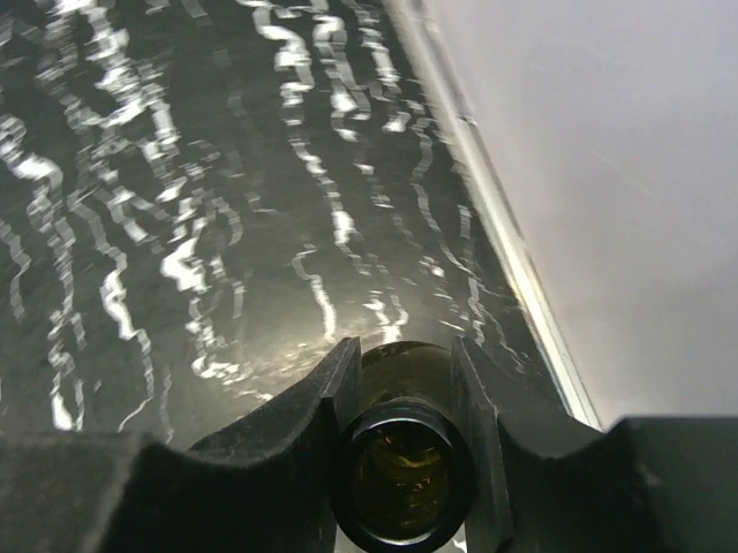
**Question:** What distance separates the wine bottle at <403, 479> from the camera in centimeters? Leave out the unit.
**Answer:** 10.0

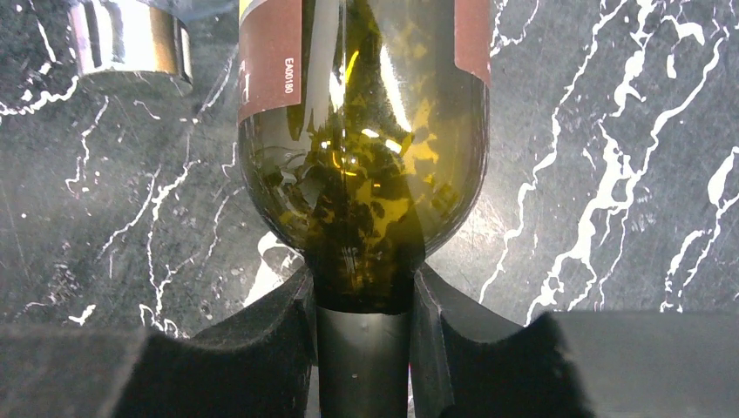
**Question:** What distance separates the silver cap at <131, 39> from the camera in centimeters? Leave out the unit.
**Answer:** 11.6

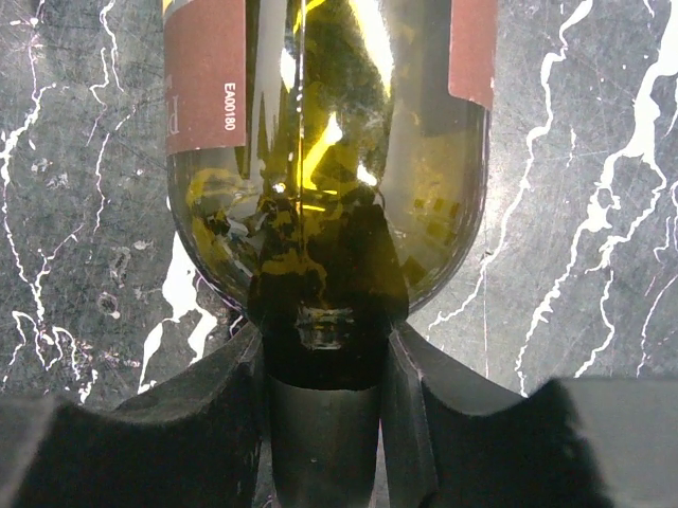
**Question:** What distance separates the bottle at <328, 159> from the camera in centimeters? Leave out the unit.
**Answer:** 9.2

